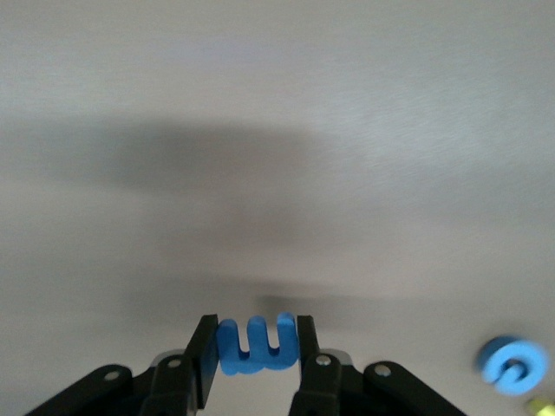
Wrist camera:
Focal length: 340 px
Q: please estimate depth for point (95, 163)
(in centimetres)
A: 17 centimetres
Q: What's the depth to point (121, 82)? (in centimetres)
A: 16 centimetres
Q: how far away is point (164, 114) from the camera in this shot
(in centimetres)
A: 16 centimetres
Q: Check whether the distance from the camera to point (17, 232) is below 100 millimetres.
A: No
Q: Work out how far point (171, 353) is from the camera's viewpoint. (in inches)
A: 7 inches
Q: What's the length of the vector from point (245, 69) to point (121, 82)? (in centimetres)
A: 6 centimetres
